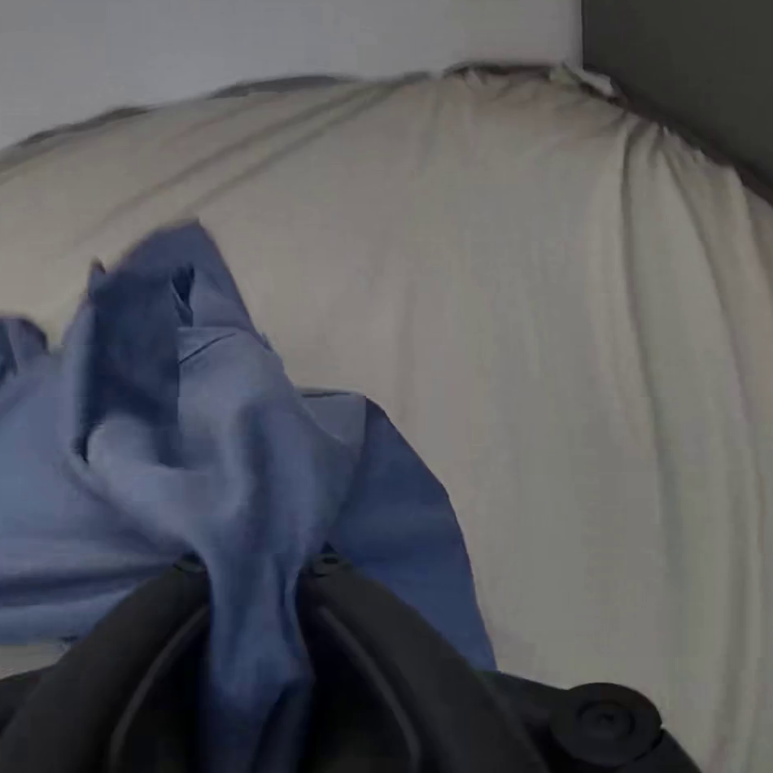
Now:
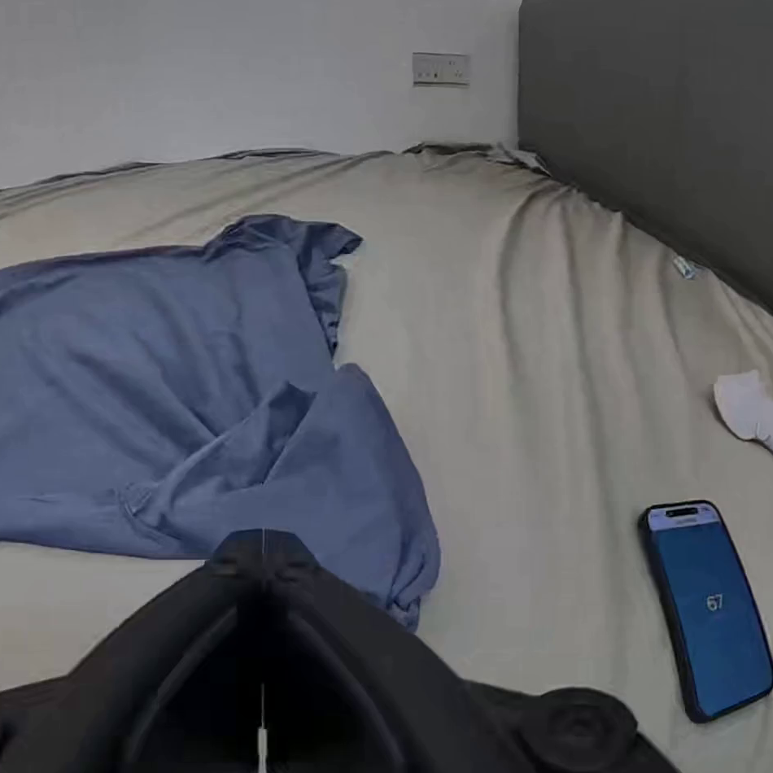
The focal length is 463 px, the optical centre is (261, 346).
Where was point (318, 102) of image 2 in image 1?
[336, 19]
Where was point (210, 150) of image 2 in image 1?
[208, 87]
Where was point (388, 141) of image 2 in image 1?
[425, 62]
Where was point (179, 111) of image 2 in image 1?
[165, 43]
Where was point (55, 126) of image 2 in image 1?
[25, 80]
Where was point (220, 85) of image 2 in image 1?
[212, 7]
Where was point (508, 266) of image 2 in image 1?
[635, 281]
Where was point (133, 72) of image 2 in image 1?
[105, 6]
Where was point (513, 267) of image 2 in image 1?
[641, 283]
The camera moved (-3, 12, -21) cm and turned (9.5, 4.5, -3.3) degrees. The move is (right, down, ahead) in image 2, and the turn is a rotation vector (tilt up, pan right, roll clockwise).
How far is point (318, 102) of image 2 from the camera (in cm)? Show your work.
Match in image 1: (336, 19)
Lens distortion: too large to triangulate
Estimated depth: about 124.1 cm
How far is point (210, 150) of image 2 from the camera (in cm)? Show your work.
Match in image 1: (208, 87)
Lens distortion: too large to triangulate
Estimated depth: about 134.2 cm
